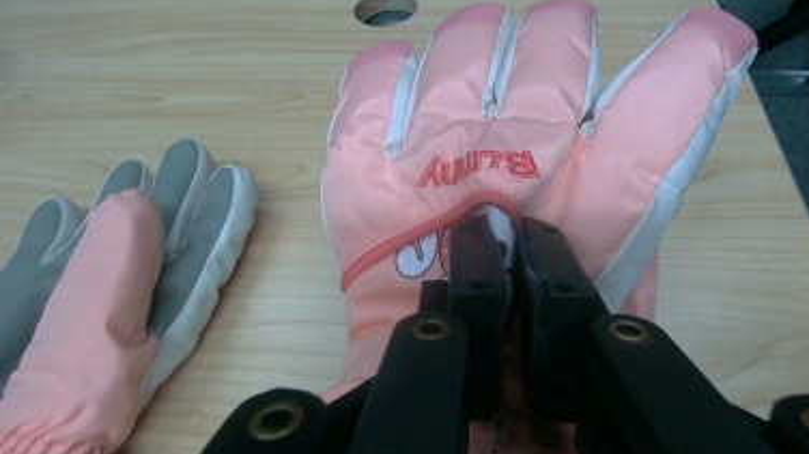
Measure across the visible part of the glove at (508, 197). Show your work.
Real span ≈ 9.9 cm
Endpoints: (323, 200), (680, 196)
Span in pixels = √((680 − 323)² + (200 − 196)²) = 357 px
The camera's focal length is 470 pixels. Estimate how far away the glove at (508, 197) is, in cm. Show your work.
Depth = focal length × real span ÷ span in pixels = 470 × 9.9 ÷ 357 = 13.0 cm
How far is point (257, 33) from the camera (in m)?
0.354
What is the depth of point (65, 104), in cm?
31.9
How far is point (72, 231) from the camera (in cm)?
23.6
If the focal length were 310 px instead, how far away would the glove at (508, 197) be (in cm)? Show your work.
Depth = focal length × real span ÷ span in pixels = 310 × 9.9 ÷ 357 = 8.6 cm
